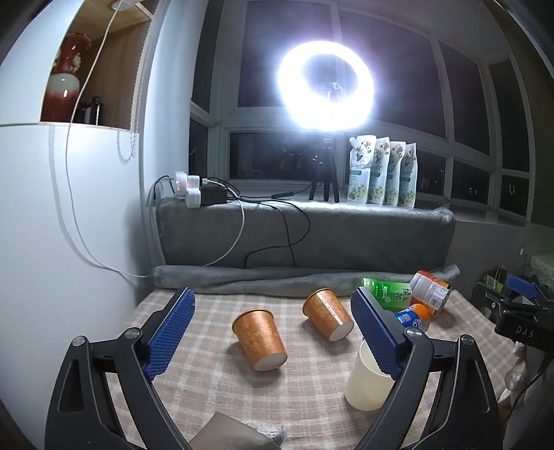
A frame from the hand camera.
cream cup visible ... yes
